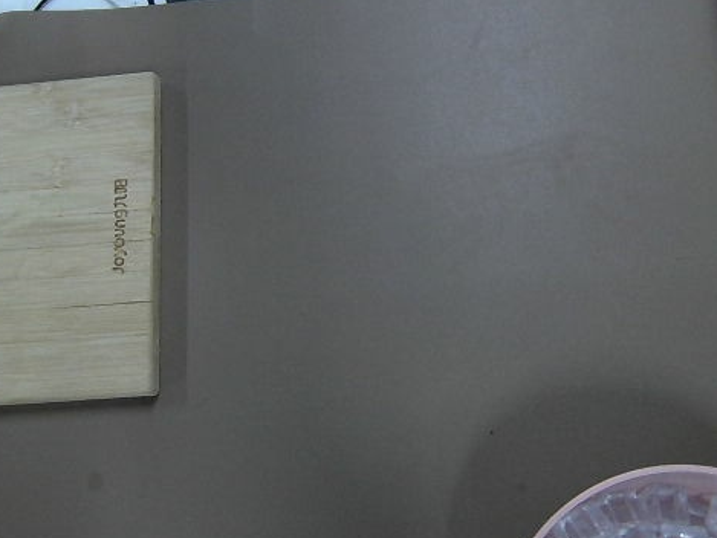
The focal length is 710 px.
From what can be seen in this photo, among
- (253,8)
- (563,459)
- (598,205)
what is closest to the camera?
(563,459)

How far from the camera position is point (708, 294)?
18.52 inches

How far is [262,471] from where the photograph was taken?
1.559ft

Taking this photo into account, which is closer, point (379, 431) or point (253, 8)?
point (379, 431)

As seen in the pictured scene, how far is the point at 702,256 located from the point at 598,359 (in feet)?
0.334

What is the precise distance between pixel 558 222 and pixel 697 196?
97mm

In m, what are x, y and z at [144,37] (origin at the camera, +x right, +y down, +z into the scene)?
(-0.167, -0.181, 0.558)

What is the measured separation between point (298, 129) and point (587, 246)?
8.87 inches

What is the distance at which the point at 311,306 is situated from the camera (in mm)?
497

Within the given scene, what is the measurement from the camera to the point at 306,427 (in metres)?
0.479

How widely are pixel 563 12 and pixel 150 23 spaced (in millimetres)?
318

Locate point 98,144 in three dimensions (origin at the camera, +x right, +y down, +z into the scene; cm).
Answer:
(-19.1, -9.1, 52.4)

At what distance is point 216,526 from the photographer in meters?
0.470

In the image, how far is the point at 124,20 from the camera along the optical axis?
0.563 meters

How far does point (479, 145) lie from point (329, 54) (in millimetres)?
135

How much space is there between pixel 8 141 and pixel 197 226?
0.158m

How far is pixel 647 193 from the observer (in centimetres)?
49.0

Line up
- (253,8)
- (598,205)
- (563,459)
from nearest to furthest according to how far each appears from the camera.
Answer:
(563,459) < (598,205) < (253,8)

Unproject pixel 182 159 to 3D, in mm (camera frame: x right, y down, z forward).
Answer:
(-131, -82, 532)

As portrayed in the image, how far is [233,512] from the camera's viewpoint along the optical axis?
47.1 centimetres

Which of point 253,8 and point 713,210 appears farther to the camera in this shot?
point 253,8

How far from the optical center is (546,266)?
1.595 feet

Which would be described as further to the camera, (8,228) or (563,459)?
(8,228)
